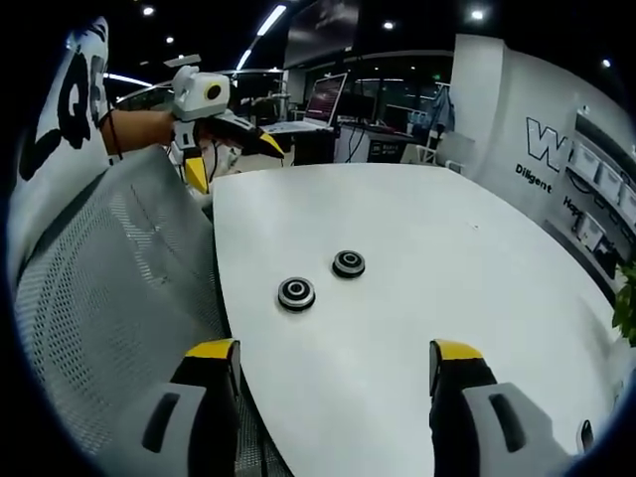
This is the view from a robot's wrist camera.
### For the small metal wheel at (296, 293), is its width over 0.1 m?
no

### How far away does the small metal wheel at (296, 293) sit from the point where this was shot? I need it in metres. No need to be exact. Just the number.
0.23

